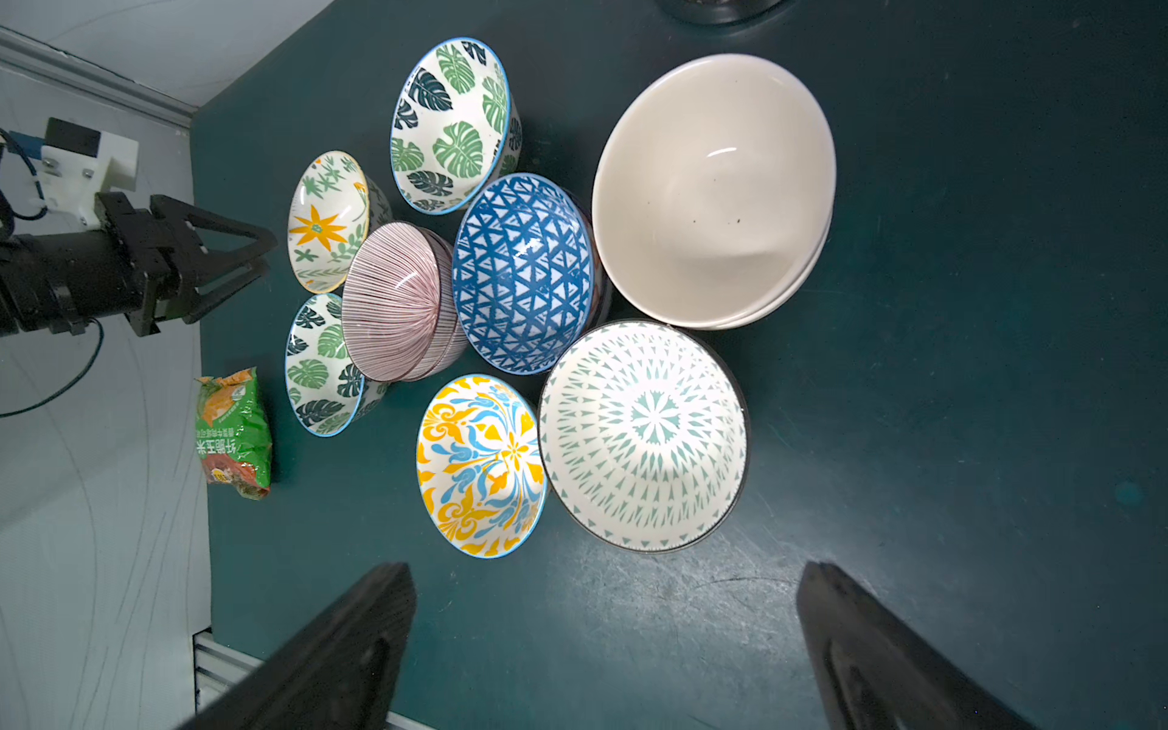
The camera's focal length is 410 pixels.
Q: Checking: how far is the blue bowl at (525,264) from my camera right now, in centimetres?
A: Around 31.3 cm.
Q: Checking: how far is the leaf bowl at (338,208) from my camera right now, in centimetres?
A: Around 42.5 cm.
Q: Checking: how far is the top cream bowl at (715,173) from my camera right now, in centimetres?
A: Around 24.0 cm.
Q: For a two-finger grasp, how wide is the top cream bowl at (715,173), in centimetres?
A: Around 11.5 cm.
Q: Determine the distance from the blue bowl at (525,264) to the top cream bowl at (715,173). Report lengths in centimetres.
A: Around 14.7 cm.
